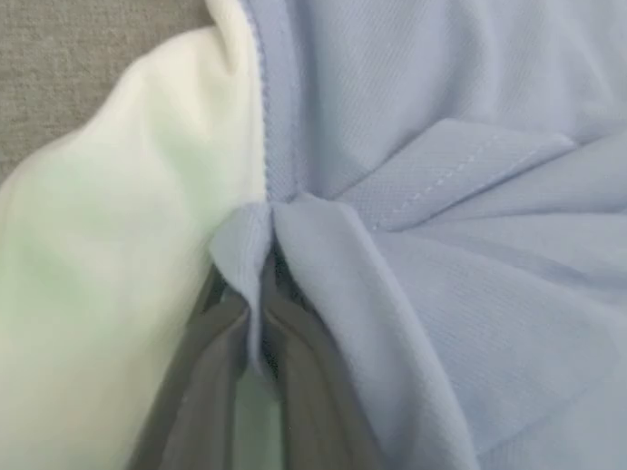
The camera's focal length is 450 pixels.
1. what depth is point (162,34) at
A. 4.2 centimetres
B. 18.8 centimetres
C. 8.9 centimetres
C
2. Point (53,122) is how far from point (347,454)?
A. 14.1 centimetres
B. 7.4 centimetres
B
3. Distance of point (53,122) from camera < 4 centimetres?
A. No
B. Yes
A
